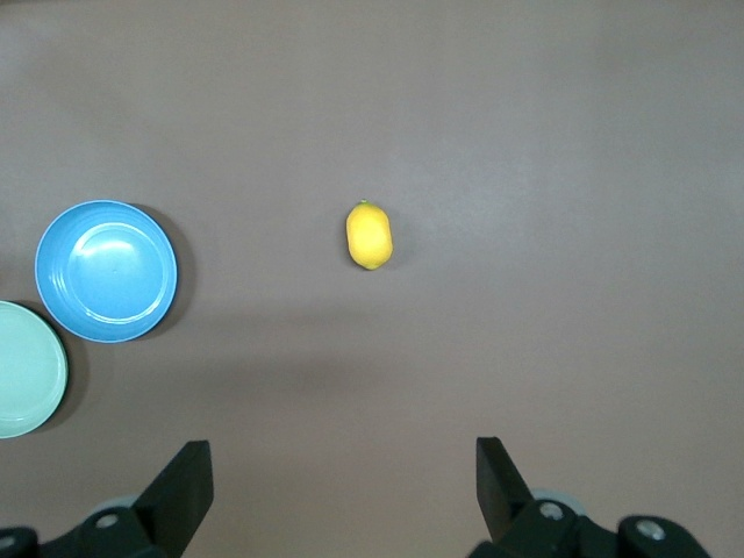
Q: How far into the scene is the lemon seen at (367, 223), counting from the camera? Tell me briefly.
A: The z-distance from the camera to the lemon seen at (367, 223) is 57.0 centimetres.
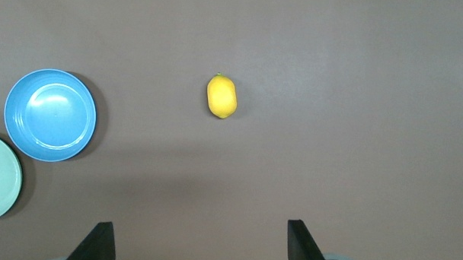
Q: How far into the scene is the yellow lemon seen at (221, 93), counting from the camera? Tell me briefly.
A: The z-distance from the camera to the yellow lemon seen at (221, 93) is 57.2 centimetres.
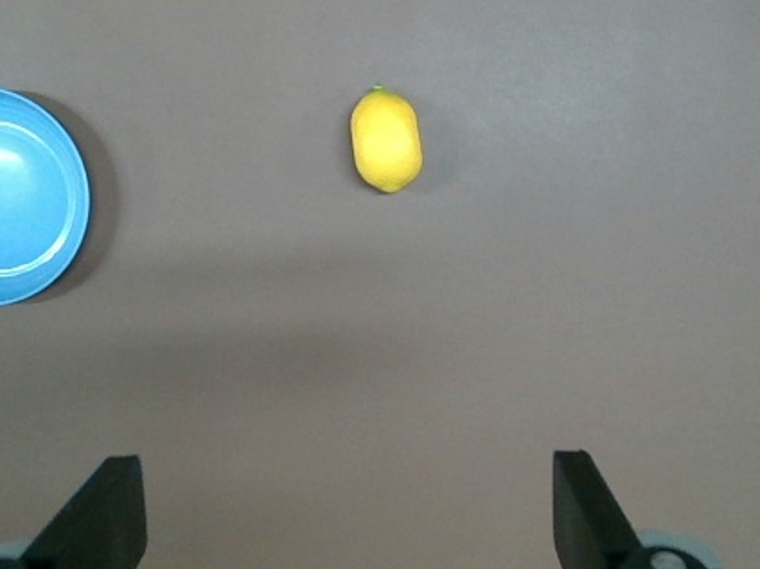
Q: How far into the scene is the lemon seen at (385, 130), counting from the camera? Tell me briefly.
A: The z-distance from the camera to the lemon seen at (385, 130) is 56.9 centimetres.
